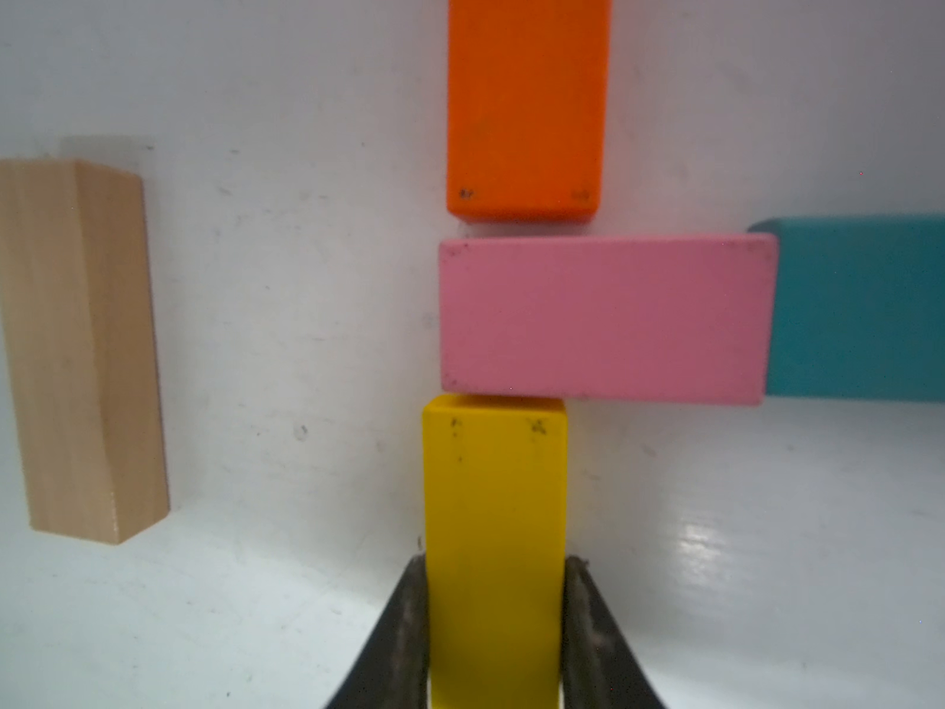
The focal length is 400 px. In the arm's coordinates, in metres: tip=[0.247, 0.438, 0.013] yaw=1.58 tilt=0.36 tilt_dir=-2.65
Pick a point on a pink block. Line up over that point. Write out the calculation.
Pink block: at (601, 320)
Where the gripper would land: (508, 583)
Offset right in the picture ~ 0.019 m
Offset up in the picture ~ 0.059 m
Picture right, in the arm's axes = (cos(yaw), sin(yaw)) = (cos(1.58), sin(1.58)) = (-0.009, 1.000)
Picture up, in the arm's axes = (-sin(yaw), cos(yaw)) = (-1.000, -0.009)
Move = offset right * picture right + offset up * picture up = 0.019 * (-0.009, 1.000) + 0.059 * (-1.000, -0.009) = (-0.059, 0.018) m
New position = tip + move = (0.247, 0.438) + (-0.059, 0.018) = (0.188, 0.456) m
Distance to move = sqrt((-0.059)**2 + 0.018**2) = 0.062 m
Lined up already (within 0.02 m)? 0.062 >= 0.02, so no
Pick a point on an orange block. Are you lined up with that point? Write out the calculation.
Orange block: at (524, 110)
Where the gripper would land: (508, 583)
Offset right in the picture ~ 0.004 m
Offset up in the picture ~ 0.093 m
Picture right, in the arm's axes = (cos(yaw), sin(yaw)) = (cos(1.58), sin(1.58)) = (-0.009, 1.000)
Picture up, in the arm's axes = (-sin(yaw), cos(yaw)) = (-1.000, -0.009)
Move = offset right * picture right + offset up * picture up = 0.004 * (-0.009, 1.000) + 0.093 * (-1.000, -0.009) = (-0.093, 0.003) m
New position = tip + move = (0.247, 0.438) + (-0.093, 0.003) = (0.154, 0.441) m
Distance to move = sqrt((-0.093)**2 + 0.003**2) = 0.093 m
Lined up (within 0.02 m)? 0.093 >= 0.02, so no
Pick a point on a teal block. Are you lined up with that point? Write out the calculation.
Teal block: at (914, 308)
Where the gripper would land: (508, 583)
Offset right in the picture ~ 0.068 m
Offset up in the picture ~ 0.061 m
Picture right, in the arm's axes = (cos(yaw), sin(yaw)) = (cos(1.58), sin(1.58)) = (-0.009, 1.000)
Picture up, in the arm's axes = (-sin(yaw), cos(yaw)) = (-1.000, -0.009)
Move = offset right * picture right + offset up * picture up = 0.068 * (-0.009, 1.000) + 0.061 * (-1.000, -0.009) = (-0.062, 0.067) m
New position = tip + move = (0.247, 0.438) + (-0.062, 0.067) = (0.185, 0.505) m
Distance to move = sqrt((-0.062)**2 + 0.067**2) = 0.091 m
Lined up (within 0.02 m)? 0.091 >= 0.02, so no
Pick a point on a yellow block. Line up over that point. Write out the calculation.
Yellow block: at (495, 485)
Where the gripper would land: (508, 583)
Offset right in the picture ~ -0.001 m
Offset up in the picture ~ 0.027 m
Picture right, in the arm's axes = (cos(yaw), sin(yaw)) = (cos(1.58), sin(1.58)) = (-0.009, 1.000)
Picture up, in the arm's axes = (-sin(yaw), cos(yaw)) = (-1.000, -0.009)
Move = offset right * picture right + offset up * picture up = -0.001 * (-0.009, 1.000) + 0.027 * (-1.000, -0.009) = (-0.027, -0.001) m
New position = tip + move = (0.247, 0.438) + (-0.027, -0.001) = (0.220, 0.437) m
Distance to move = sqrt((-0.027)**2 + (-0.001)**2) = 0.027 m
Lined up already (within 0.02 m)? 0.027 >= 0.02, so no
